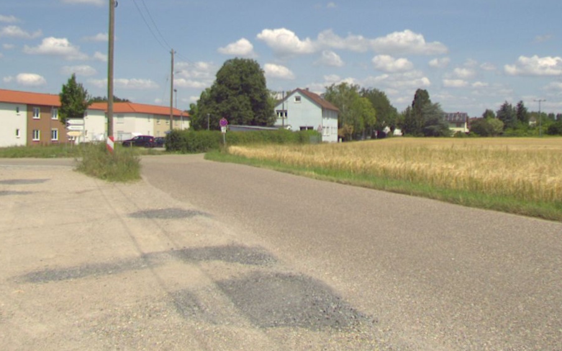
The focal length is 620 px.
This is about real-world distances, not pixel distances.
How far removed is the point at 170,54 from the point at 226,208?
152 feet

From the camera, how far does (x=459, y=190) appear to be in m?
13.6

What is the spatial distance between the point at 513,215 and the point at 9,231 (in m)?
8.07

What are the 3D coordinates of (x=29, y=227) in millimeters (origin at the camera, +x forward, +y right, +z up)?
(9810, -3983, -801)

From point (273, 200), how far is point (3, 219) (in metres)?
5.14

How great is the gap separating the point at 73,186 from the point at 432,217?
1135 centimetres

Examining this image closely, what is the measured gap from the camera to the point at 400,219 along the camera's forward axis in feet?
32.0

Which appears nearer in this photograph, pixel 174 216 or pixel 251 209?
pixel 174 216

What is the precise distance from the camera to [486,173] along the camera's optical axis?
1391cm

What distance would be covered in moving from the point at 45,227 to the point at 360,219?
16.4ft

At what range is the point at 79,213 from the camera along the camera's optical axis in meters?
11.7

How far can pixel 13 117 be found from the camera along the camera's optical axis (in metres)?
75.2

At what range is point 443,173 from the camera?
1531 cm

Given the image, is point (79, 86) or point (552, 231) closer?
point (552, 231)

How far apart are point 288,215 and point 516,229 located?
3598 mm

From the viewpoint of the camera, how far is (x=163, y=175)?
21.4m

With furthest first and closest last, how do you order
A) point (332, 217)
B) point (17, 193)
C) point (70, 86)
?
point (70, 86), point (17, 193), point (332, 217)

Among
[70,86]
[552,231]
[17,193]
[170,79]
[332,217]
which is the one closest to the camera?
[552,231]

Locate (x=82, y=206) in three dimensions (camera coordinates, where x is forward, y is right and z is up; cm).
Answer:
(1319, -423, -62)

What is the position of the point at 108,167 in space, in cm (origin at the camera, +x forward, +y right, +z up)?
(2000, -560, 25)

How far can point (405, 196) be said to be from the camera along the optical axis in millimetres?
13714

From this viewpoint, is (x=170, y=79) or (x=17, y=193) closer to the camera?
(x=17, y=193)

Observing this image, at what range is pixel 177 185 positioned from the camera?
55.8 feet
